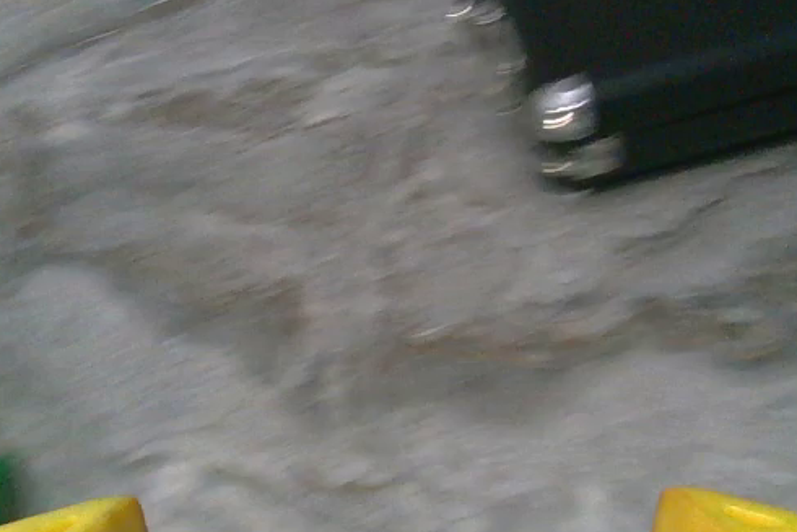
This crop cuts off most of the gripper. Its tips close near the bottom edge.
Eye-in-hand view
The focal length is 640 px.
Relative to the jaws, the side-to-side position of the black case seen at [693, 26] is 10.4 cm to the right.
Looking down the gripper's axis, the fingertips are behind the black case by 16.6 cm.
